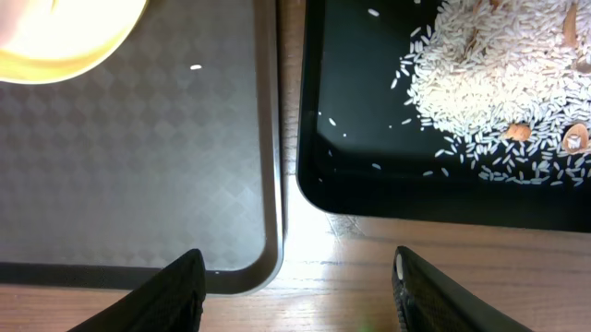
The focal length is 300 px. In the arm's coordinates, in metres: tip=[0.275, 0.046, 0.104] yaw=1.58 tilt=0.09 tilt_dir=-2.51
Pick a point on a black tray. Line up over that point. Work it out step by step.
Black tray: pixel (357, 41)
Where the gripper would land: (300, 178)
Error right in the picture ≈ 0.031 m
Error up in the picture ≈ 0.073 m
Picture right, in the arm's axes = (cos(yaw), sin(yaw)) = (cos(1.58), sin(1.58)) = (-0.009, 1.000)
Picture up, in the arm's axes = (-sin(yaw), cos(yaw)) = (-1.000, -0.009)
Move = error right × picture right + error up × picture up = 0.031 × (-0.009, 1.000) + 0.073 × (-1.000, -0.009) = (-0.073, 0.030) m
Target = tip + move = (0.275, 0.046) + (-0.073, 0.030) = (0.202, 0.076) m
Length of the move = √((-0.073)² + 0.030²) = 0.079 m
Lined up to begin with (within 0.02 m)? 0.079 ≥ 0.02, so no
